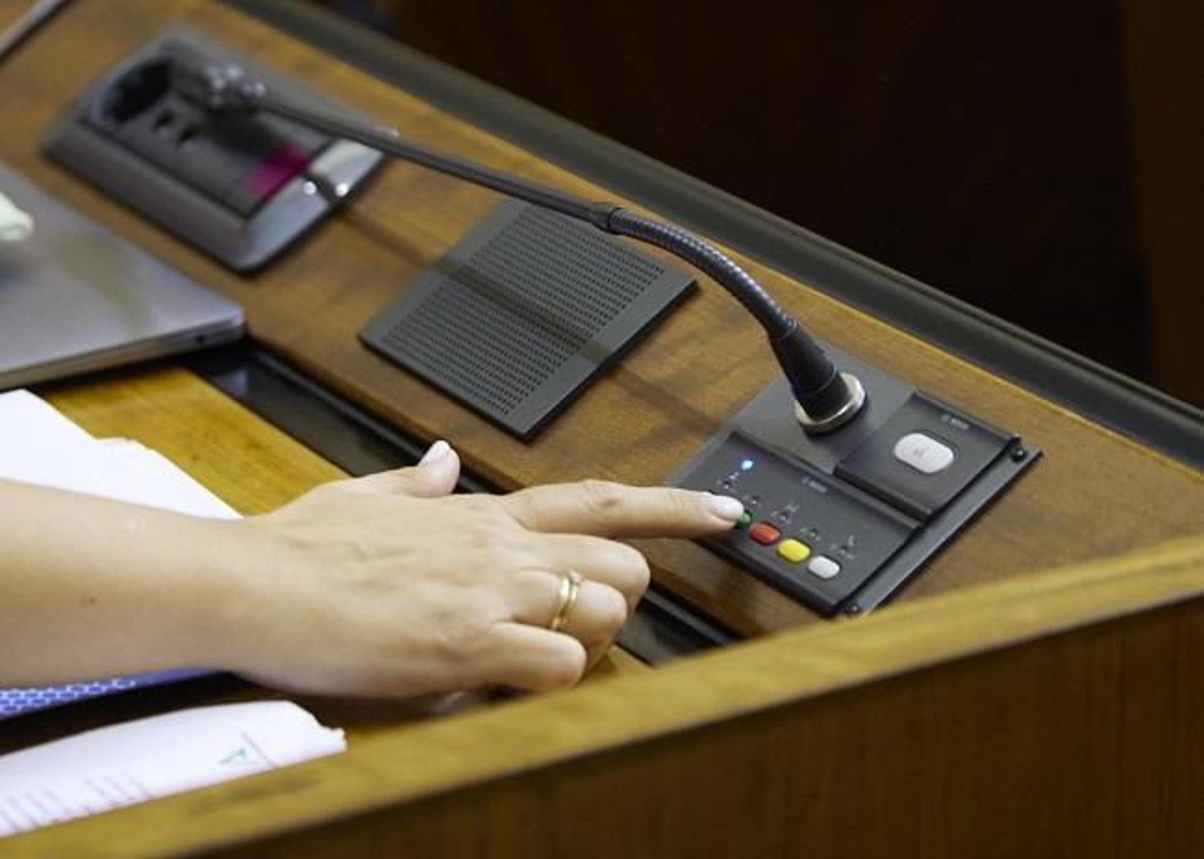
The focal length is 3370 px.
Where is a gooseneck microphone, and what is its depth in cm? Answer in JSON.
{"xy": [614, 219], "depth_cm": 119.9}
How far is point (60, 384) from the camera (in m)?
1.28
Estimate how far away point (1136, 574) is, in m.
0.92
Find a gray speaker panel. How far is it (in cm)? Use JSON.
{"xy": [523, 315], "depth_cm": 126.4}
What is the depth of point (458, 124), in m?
1.37
